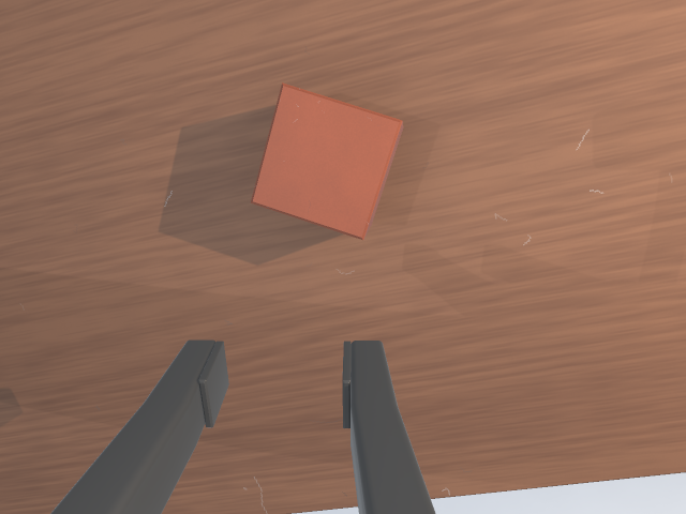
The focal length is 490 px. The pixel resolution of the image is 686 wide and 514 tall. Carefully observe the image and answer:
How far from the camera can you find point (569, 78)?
24.8 cm

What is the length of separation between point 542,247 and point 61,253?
0.948ft

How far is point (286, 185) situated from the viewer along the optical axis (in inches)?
8.71

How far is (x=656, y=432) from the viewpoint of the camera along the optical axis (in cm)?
27.9

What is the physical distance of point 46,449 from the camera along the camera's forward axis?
337mm

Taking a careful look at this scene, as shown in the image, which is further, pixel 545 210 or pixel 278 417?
pixel 278 417

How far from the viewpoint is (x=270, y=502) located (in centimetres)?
32.2

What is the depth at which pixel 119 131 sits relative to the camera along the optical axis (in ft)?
0.93

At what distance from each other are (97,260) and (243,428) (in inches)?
5.56

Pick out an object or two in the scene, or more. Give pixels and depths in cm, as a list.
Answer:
- block (326, 161): 21.7 cm

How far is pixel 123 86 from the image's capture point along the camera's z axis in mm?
278

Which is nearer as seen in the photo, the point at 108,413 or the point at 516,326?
the point at 516,326

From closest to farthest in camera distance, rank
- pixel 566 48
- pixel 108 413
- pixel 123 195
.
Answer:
pixel 566 48 → pixel 123 195 → pixel 108 413

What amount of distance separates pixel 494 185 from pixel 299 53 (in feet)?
0.42

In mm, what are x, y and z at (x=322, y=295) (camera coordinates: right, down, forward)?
(-12, 23, 288)

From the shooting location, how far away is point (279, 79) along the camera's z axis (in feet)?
0.87

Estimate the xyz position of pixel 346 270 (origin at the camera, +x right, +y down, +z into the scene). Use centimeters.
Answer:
(0.2, 0.8, 28.3)

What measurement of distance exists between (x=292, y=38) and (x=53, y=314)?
0.23m
